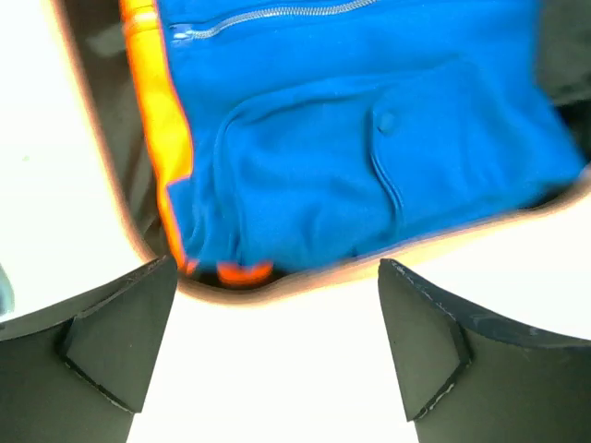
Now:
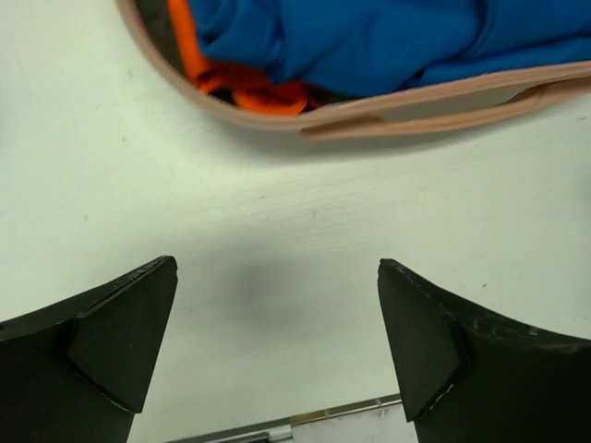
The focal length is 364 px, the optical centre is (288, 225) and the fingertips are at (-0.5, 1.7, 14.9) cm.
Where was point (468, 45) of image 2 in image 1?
[389, 225]
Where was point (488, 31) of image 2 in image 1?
[400, 212]
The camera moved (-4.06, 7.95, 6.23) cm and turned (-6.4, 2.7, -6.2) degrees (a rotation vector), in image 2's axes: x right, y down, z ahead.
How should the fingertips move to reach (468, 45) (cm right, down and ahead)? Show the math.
Match in image 1: (389, 225)
Lens distortion: small
Without the rotation = (389, 225) rotated by (6.4, -2.7, 6.2) degrees = (373, 194)
Shift in y = 194 − 45 = 149 px
Pixels from centre = 194 − 225 = -31 px
Depth = (focal length × move down − pixels from centre × move ahead) / shift = (364 × 7.95 − (-31) × 6.23) / 149 = (2893.8 − (-193.13)) / 149 = 3086.93 / 149 = 20.7 cm
Right of the camera ≈ 10.4 cm
Down from the camera ≈ -10.4 cm
Offset = (right, down, depth) − fingertips = (10.4, -10.4, 20.7) − (-0.5, 1.7, 14.9) = (10.9, -12.1, 5.8) cm
If I closed now, would that point be between the fingertips? no
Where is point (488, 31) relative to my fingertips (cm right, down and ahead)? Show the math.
Match in image 1: (400, 212)
Lens distortion: small
Without the rotation = (400, 212) rotated by (6.4, -2.7, 6.2) degrees = (385, 183)
Shift in y = 183 − 31 = 152 px
Pixels from centre = 183 − 225 = -42 px
Depth = (focal length × move down − pixels from centre × move ahead) / shift = (364 × 7.95 − (-42) × 6.23) / 152 = (2893.8 − (-261.66)) / 152 = 3155.46 / 152 = 20.8 cm
Right of the camera ≈ 11.7 cm
Down from the camera ≈ -11.3 cm
Offset = (right, down, depth) − fingertips = (11.7, -11.3, 20.8) − (-0.5, 1.7, 14.9) = (12.2, -13.0, 5.9) cm
If I closed now, would that point be between the fingertips? no
